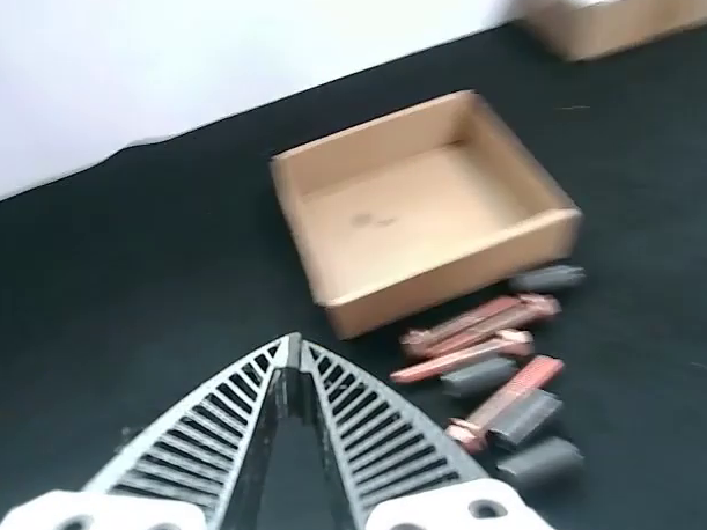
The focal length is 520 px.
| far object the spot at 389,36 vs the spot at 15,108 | spot at 389,36 |
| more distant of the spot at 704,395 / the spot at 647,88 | spot at 647,88 |
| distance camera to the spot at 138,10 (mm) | 416 |
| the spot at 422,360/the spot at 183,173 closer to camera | spot at 422,360 |
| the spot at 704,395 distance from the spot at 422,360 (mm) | 146 |
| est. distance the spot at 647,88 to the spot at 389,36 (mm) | 230 |
